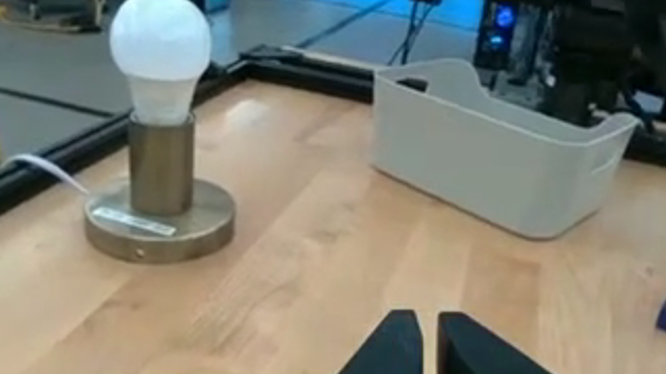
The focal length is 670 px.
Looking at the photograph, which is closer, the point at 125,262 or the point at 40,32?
the point at 125,262

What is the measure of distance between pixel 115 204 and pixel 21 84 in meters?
3.065

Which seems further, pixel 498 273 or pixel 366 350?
pixel 498 273

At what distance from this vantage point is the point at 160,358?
338mm

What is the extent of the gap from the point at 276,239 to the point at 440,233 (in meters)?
0.126

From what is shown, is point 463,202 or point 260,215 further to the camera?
point 463,202

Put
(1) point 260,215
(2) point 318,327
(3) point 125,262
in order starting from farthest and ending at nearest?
(1) point 260,215, (3) point 125,262, (2) point 318,327

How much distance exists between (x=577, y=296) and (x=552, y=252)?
0.194ft

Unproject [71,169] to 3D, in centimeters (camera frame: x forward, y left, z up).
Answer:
(51.6, 19.6, 1.3)

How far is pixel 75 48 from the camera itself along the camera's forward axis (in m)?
3.822

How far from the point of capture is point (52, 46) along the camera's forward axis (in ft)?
12.492

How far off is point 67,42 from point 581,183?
3.856m

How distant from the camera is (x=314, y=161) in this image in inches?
23.69

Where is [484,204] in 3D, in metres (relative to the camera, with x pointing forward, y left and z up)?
(0.525, -0.120, -0.014)

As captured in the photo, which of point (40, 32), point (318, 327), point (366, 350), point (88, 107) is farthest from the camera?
point (40, 32)

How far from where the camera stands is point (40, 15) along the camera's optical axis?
407.4 centimetres

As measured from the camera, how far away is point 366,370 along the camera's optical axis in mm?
80

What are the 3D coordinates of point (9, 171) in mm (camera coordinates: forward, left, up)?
(472, 222, 10)

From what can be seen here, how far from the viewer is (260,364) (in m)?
0.343

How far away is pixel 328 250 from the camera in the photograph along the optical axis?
18.07 inches

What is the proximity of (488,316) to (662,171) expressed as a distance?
39.9 cm

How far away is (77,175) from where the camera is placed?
51.7 cm

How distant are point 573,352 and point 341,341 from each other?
138 mm
